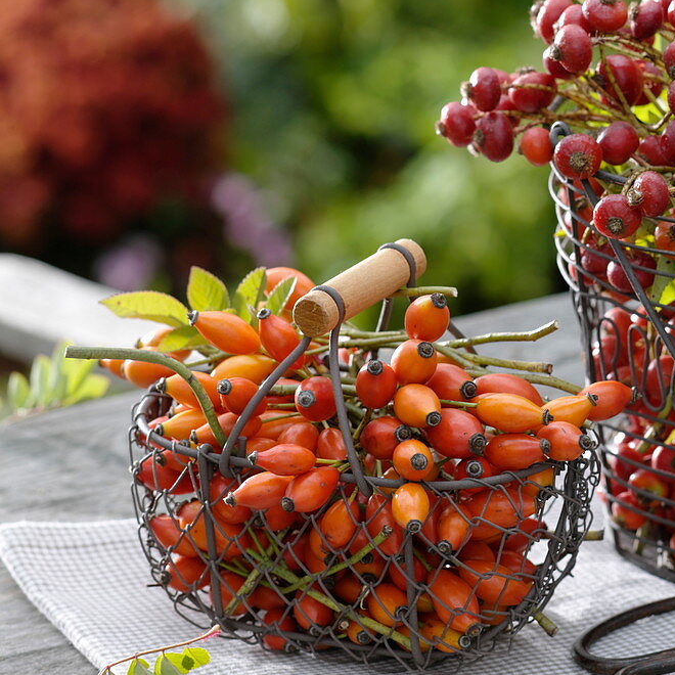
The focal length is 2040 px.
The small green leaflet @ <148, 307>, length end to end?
roughly 3.2 cm
